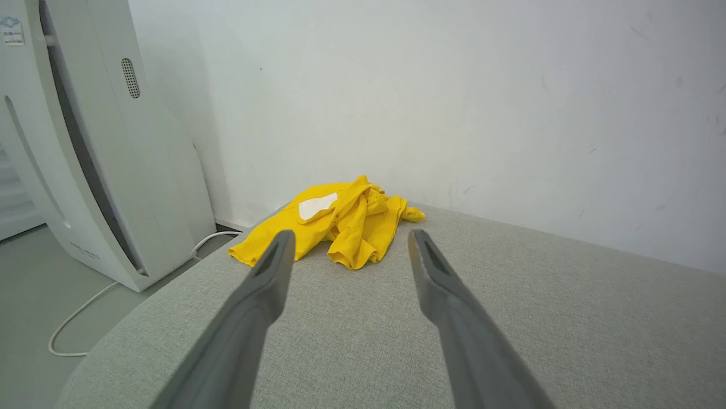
Could you figure out which of the surface at (262, 154) and the garment at (341, 224) is farther away?
The surface at (262, 154).
What is the distance between the surface at (149, 65) and the surface at (258, 134), measured point to point? A rough figure will do.
46 centimetres.
What's the distance to the surface at (258, 134) from the camera position? A rough figure will do.
83 centimetres.
Is the surface at (460, 290) nearer to the point the photo was taken from than the surface at (567, 210)? Reply YES or NO.
YES.
